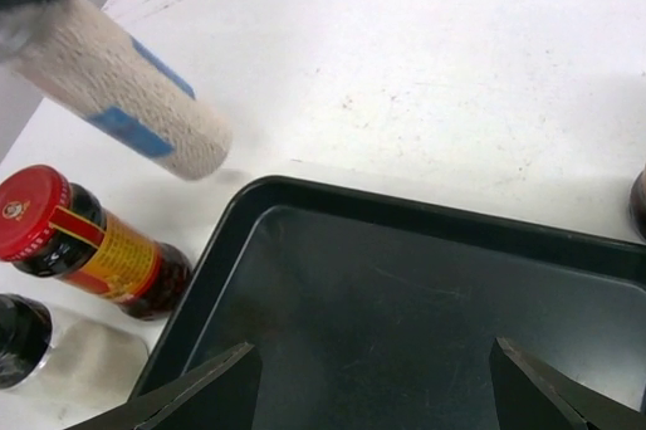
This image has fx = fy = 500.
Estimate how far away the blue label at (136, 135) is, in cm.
29.5
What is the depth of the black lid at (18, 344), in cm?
31.8
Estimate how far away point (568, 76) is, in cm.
37.9
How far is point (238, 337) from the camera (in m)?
0.379
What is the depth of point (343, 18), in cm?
48.3
